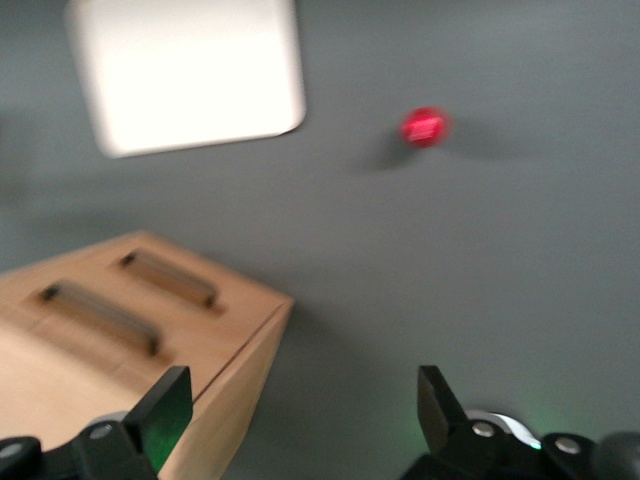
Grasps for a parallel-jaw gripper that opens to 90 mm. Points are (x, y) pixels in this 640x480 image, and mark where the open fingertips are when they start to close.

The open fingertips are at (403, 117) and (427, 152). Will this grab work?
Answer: Yes

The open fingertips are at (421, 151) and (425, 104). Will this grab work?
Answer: Yes

